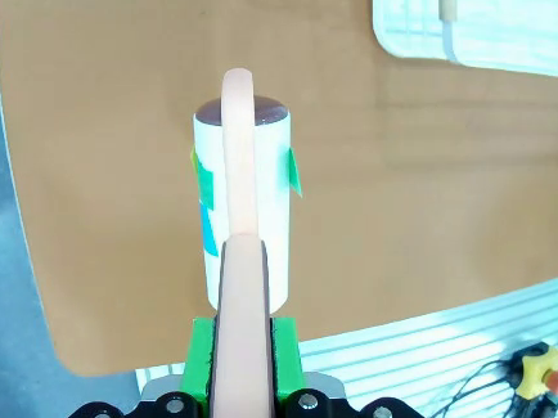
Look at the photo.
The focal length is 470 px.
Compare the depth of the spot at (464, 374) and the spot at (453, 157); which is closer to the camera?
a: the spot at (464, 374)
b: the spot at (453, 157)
b
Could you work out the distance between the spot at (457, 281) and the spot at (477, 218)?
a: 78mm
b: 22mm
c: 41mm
a
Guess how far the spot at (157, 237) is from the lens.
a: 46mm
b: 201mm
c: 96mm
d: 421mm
d
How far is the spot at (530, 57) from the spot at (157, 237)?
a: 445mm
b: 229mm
a
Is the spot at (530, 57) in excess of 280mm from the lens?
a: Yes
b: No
a
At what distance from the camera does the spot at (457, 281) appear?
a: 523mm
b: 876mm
a
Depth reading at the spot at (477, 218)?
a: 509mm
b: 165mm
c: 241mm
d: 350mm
a
